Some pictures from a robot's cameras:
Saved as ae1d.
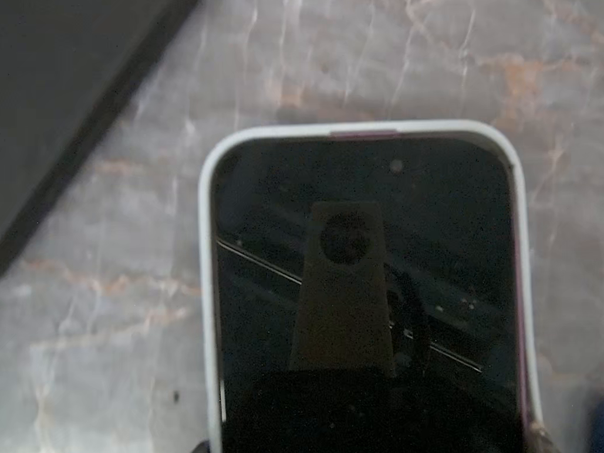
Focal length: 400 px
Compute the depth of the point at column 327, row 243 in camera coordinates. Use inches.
3.7
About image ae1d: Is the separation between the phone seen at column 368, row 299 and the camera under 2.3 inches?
no
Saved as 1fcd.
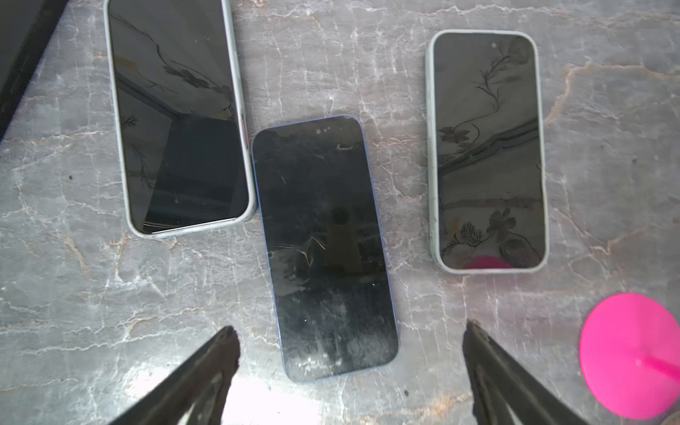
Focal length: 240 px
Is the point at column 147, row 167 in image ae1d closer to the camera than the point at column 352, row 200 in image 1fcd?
yes
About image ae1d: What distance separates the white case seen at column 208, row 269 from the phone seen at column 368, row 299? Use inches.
1.5
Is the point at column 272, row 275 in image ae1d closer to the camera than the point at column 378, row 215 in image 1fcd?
yes
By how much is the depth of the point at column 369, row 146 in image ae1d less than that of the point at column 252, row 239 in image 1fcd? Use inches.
2.3
